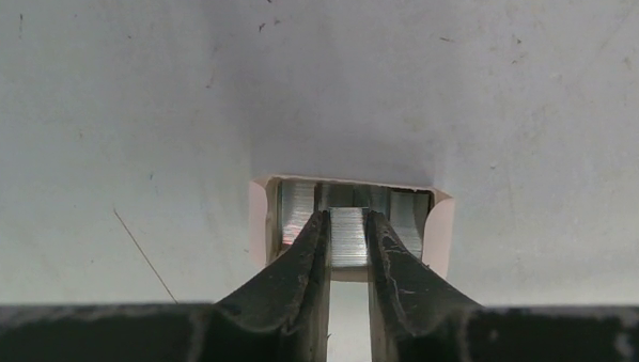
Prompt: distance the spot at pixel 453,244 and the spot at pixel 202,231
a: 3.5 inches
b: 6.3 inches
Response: a

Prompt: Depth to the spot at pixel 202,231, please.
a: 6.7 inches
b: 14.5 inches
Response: a

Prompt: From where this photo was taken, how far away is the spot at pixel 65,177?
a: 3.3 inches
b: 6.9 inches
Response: b

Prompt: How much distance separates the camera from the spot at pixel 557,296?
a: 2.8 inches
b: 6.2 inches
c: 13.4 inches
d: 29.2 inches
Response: b

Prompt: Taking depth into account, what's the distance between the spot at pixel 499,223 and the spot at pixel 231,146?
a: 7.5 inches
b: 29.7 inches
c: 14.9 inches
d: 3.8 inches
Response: d

